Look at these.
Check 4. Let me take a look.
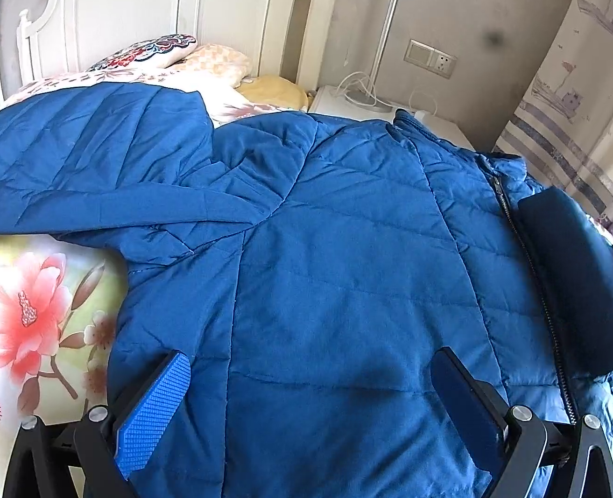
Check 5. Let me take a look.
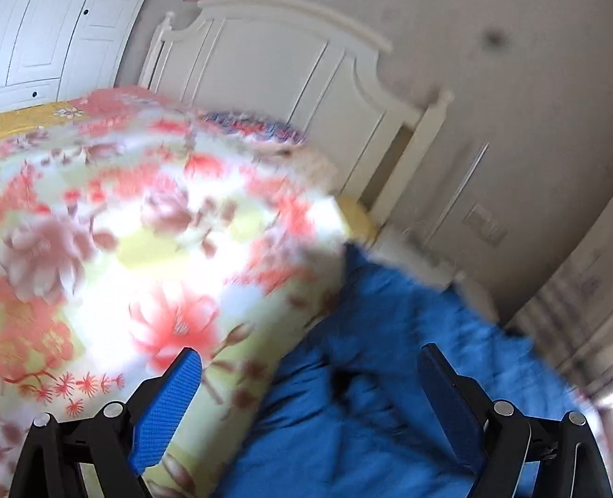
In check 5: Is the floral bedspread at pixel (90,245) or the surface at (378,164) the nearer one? The floral bedspread at pixel (90,245)
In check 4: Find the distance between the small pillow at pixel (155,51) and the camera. 0.524 meters
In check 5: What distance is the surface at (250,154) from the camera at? 0.385 meters
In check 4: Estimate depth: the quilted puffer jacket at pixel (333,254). 0.144 meters
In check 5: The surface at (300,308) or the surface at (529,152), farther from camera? The surface at (529,152)
